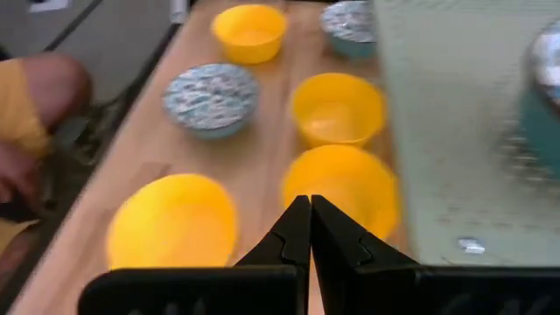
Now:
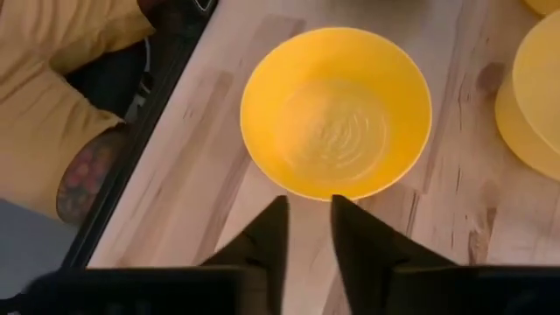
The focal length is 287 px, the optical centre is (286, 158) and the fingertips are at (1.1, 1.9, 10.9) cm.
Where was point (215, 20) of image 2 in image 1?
[101, 170]
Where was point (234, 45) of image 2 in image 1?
[114, 187]
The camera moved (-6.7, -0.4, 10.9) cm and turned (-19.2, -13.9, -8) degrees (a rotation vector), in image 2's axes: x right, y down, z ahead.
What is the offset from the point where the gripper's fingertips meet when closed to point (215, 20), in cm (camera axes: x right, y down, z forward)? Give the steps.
In image 1: (101, 170)
Lens distortion: small
With the camera's turn undone = (101, 170) rotated by (19.2, 13.9, 8) degrees = (188, 55)
Shift in y = 55 - 20 = 35 px
Pixels from centre = 55 - 158 = -103 px
Depth = (focal length * move down - pixels from centre * move ahead) / shift = (287 * (-0.4) - (-103) * 10.9) / 35 = (-114.8 - (-1122.7)) / 35 = 1007.9 / 35 = 28.8 cm
Right of the camera ~ -7.1 cm
Down from the camera ~ -14.0 cm
Offset = (right, down, depth) - fingertips = (-7.1, -14.0, 28.8) - (1.1, 1.9, 10.9) = (-8.2, -15.9, 17.9) cm
Between the fingers? no
